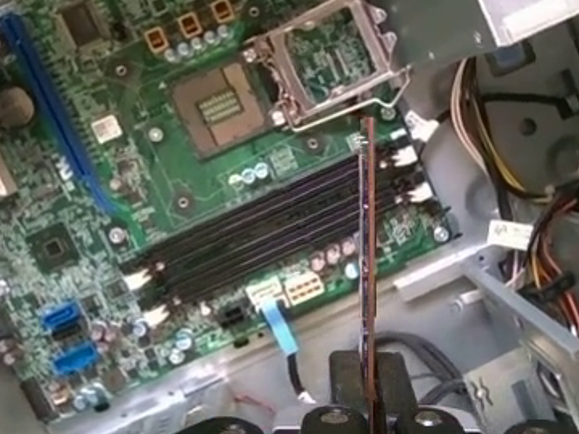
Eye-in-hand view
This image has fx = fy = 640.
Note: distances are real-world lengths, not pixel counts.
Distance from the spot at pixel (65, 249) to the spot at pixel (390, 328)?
roughly 0.183 metres
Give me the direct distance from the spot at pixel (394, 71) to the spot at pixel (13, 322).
roughly 0.237 metres
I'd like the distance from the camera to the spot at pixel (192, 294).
roughly 0.341 metres
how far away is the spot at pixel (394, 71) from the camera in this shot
roughly 0.306 metres
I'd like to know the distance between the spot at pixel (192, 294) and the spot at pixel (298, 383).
roughly 0.076 metres
